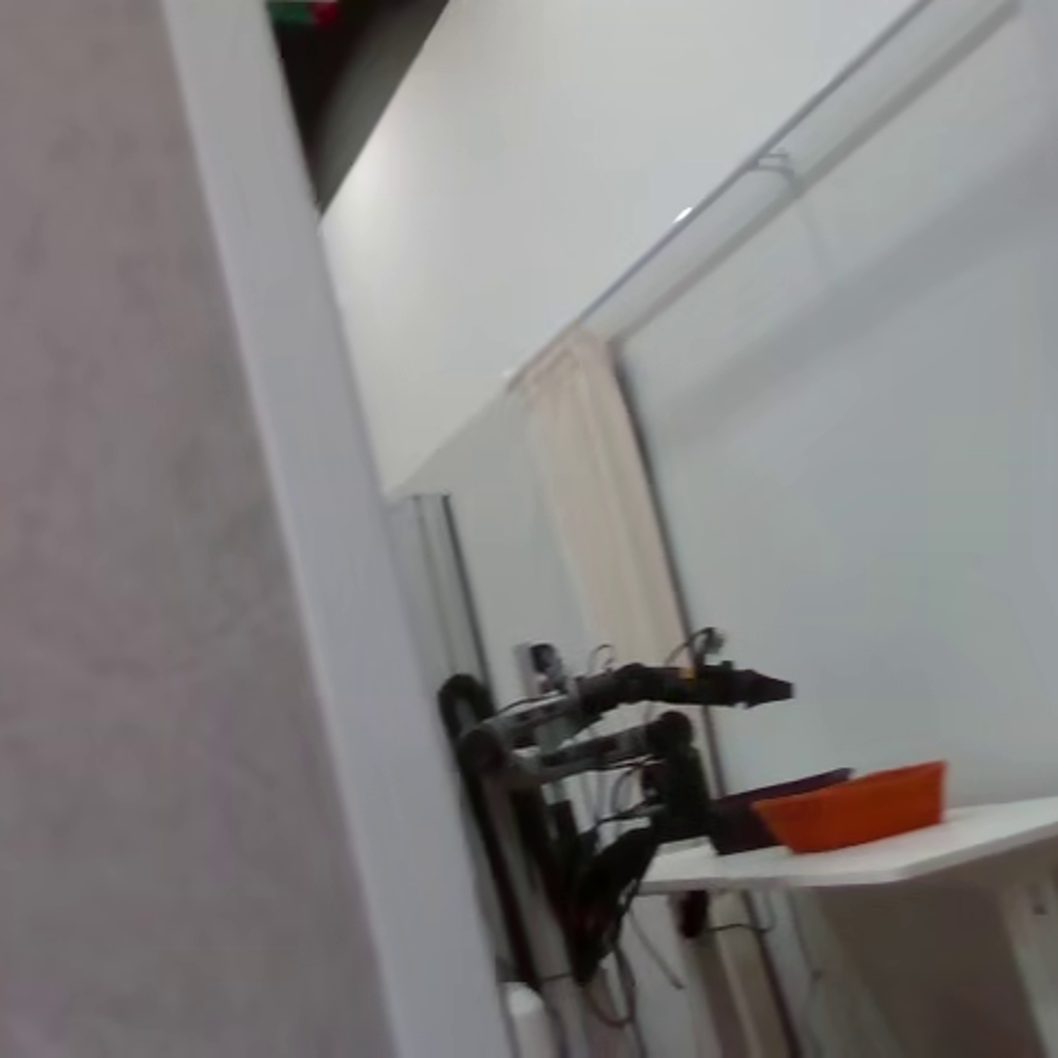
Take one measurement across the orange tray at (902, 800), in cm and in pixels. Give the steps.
Physical size ≈ 25.2 cm
Edges: (773, 831), (942, 790)
Size in pixels = sqrt((942 - 773)^2 + (831 - 790)^2) = 174 px
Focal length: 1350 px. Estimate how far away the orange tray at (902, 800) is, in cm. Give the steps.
Depth = focal length * physical size / size in pixels = 1350 * 25.2 / 174 = 195.5 cm
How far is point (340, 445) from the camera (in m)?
0.712
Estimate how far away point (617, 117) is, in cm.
276.8
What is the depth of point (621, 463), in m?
2.704
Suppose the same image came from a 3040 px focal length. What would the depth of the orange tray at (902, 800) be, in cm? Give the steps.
Depth = focal length * physical size / size in pixels = 3040 * 25.2 / 174 = 440.3 cm
